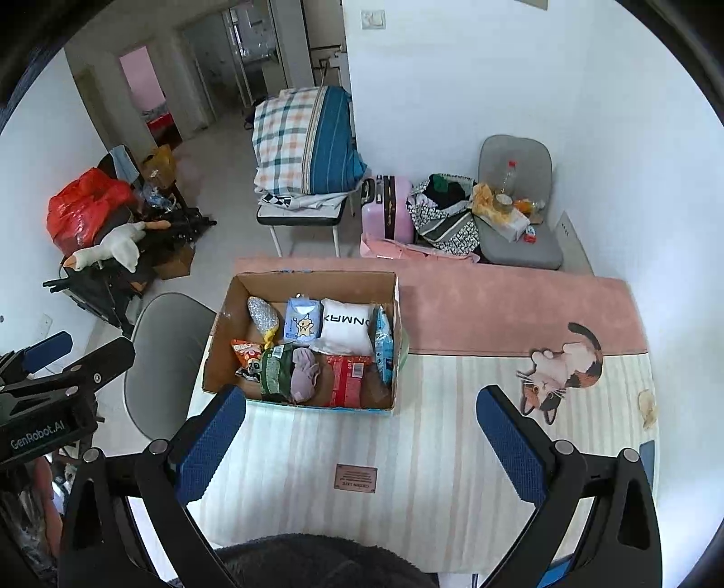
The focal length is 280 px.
Q: Depth to the spot at pixel <364, 116>, please.
A. 907.2 centimetres
B. 215.2 centimetres
C. 441.9 centimetres
D. 104.8 centimetres
A: D
Q: Range to the spot at pixel <454, 78>?
A. 81.7 centimetres
B. 43.1 centimetres
A: A
Q: How far does the spot at pixel <175, 195> lie from the point of view of this shot?
A. 304.1 centimetres
B. 515.1 centimetres
C. 105.9 centimetres
D. 179.5 centimetres
A: D
Q: From this vantage point, how far off is the spot at pixel <269, 159>?
A. 116.3 centimetres
B. 184.6 centimetres
A: A
Q: What's the range from the camera to the spot at pixel <412, 413>?
A. 49.6 centimetres
B. 17.7 centimetres
C. 29.6 centimetres
A: A
